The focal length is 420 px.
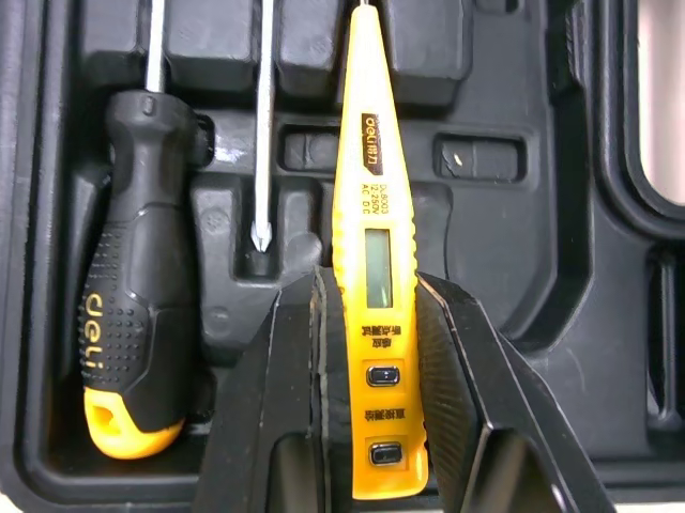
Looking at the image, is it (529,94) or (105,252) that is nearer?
(105,252)

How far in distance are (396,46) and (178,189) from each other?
2.46 inches

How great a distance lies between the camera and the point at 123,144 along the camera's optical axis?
9.4cm

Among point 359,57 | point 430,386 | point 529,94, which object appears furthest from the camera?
point 529,94

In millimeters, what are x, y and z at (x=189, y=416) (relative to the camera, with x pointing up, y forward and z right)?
(-40, 102, -37)

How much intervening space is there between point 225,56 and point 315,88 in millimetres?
22

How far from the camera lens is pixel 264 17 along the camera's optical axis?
98 mm

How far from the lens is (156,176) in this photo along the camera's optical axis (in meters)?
0.095

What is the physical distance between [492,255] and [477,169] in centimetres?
2.5

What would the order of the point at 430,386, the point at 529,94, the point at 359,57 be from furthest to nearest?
the point at 529,94
the point at 359,57
the point at 430,386

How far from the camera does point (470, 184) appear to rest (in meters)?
0.117

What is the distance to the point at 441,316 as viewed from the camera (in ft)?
0.243

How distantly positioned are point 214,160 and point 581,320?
10.4 centimetres

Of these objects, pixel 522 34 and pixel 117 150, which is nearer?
pixel 117 150

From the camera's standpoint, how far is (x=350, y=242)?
0.086 metres

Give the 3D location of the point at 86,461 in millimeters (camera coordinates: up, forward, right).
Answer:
(-45, 88, -55)

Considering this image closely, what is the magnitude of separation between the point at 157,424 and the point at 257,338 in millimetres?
43

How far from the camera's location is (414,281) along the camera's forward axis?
0.087m

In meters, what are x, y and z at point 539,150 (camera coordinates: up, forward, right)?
(0.030, 0.120, 0.057)

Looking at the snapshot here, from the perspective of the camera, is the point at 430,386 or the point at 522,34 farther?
the point at 522,34

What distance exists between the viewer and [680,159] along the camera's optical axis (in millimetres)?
117

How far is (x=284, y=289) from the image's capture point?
0.267 ft

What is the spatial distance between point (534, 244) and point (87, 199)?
0.116 m
